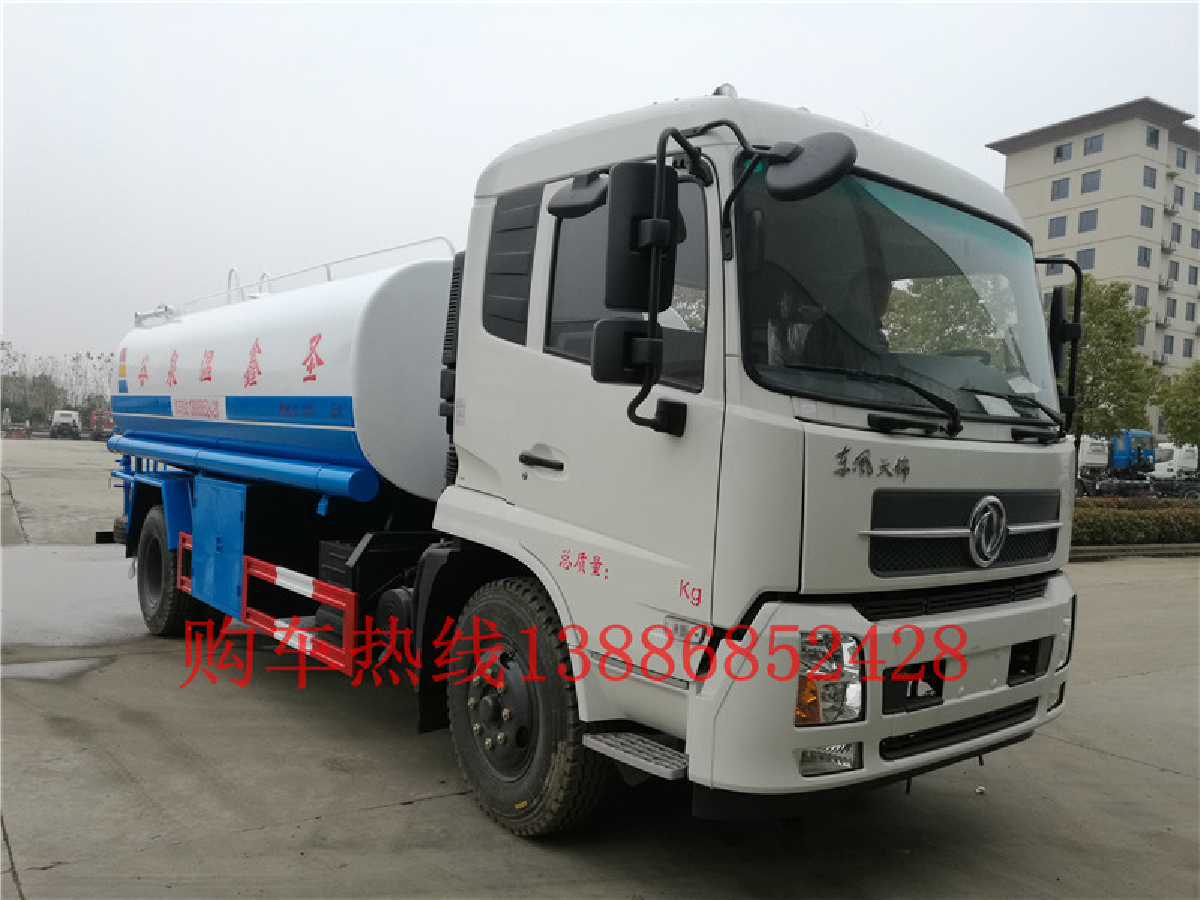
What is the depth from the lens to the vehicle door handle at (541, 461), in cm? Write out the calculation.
Edge pixels: (518, 455), (564, 469)
Real size across the line of sight ≈ 17.6 cm
Apparent size = √((564 − 518)² + (469 − 455)²) = 48 px
Focal length ≈ 940 px
Distance from the camera = focal length × real size / apparent size = 940 × 17.6 / 48 = 344.7 cm
